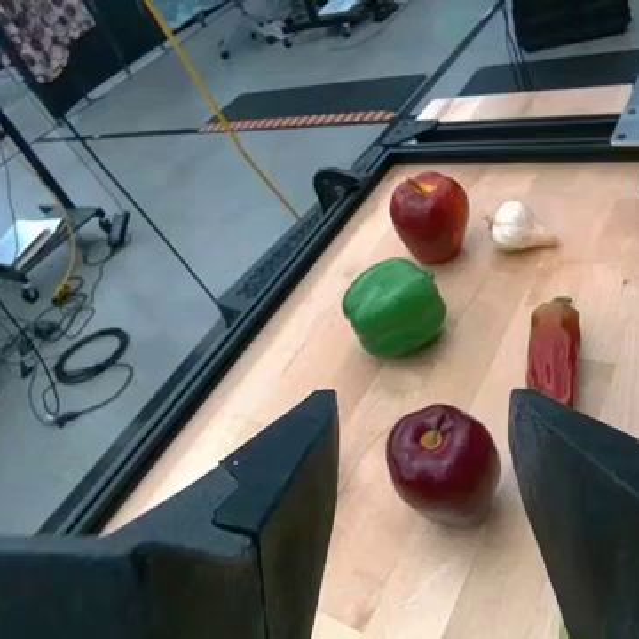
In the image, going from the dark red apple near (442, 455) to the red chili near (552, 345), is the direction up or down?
up

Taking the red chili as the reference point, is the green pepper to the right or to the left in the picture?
left

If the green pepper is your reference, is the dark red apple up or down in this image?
down

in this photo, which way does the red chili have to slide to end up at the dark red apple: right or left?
left

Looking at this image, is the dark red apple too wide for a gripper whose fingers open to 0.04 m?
Yes

